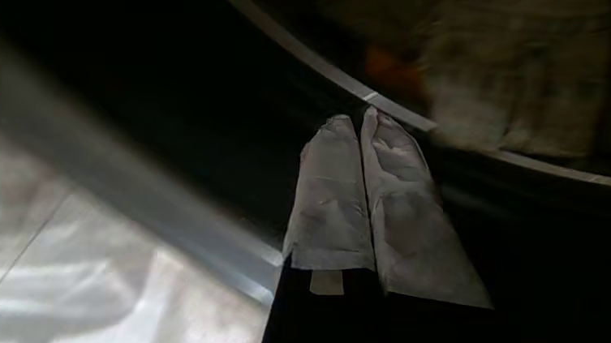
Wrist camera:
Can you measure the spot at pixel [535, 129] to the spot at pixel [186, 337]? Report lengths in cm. 48.6 cm
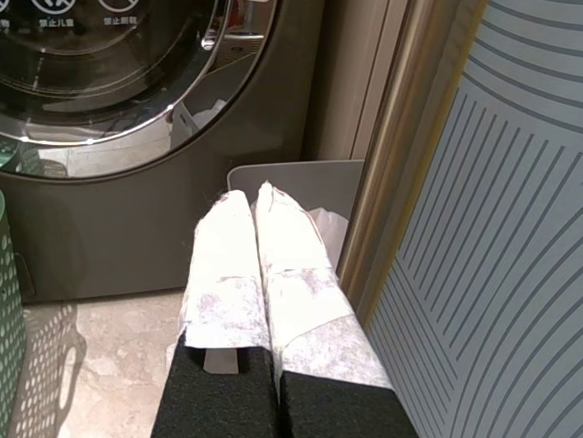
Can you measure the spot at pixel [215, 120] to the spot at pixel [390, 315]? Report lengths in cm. 39.1 cm
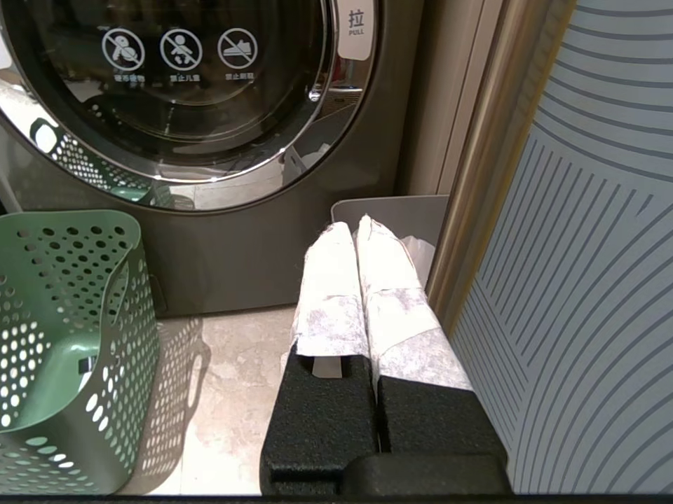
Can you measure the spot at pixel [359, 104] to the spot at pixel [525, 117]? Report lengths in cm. 43.1 cm
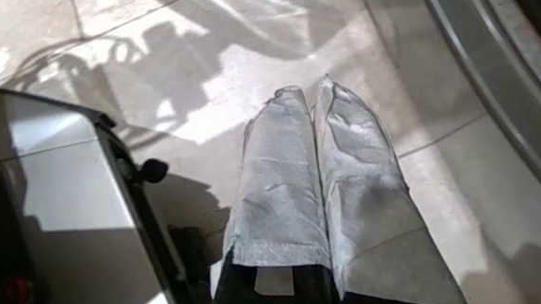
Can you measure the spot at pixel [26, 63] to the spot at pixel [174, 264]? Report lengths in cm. 50.3 cm
